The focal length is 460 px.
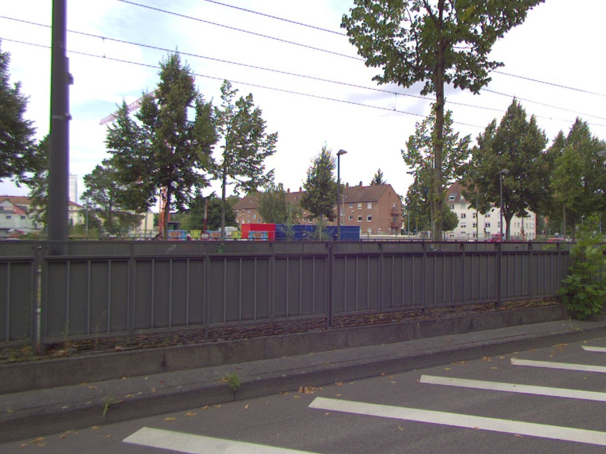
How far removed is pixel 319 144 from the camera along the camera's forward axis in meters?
32.1

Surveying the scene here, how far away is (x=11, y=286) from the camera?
402 centimetres

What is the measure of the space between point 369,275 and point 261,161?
12.7m

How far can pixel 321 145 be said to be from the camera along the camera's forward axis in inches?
1265

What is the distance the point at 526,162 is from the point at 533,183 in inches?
95.9

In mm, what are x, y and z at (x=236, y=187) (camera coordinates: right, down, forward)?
(-2439, -1403, 17354)

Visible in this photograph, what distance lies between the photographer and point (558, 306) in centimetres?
697

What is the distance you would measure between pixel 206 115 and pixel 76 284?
12.8 meters

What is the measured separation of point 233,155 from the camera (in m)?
17.5

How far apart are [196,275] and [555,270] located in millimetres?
5766

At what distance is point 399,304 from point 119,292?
3.27m

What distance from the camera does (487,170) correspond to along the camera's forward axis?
38689mm

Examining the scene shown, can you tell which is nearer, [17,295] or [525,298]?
[17,295]

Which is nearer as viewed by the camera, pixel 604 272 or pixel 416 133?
pixel 604 272

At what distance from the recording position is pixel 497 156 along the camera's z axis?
3862cm

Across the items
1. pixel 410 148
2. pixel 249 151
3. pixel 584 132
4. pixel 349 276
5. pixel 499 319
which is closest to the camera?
pixel 349 276

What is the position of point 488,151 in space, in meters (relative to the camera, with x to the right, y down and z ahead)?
(15.77, -6.14, 38.11)

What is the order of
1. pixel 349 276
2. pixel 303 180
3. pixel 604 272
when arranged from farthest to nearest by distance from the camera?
pixel 303 180 → pixel 604 272 → pixel 349 276

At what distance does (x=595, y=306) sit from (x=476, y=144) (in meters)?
36.1

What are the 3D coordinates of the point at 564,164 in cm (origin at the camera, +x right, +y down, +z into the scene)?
(1569, -358, 2661)

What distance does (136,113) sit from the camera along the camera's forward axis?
1092 inches

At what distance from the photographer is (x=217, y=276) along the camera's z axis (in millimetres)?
4785

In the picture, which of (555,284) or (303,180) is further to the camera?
(303,180)
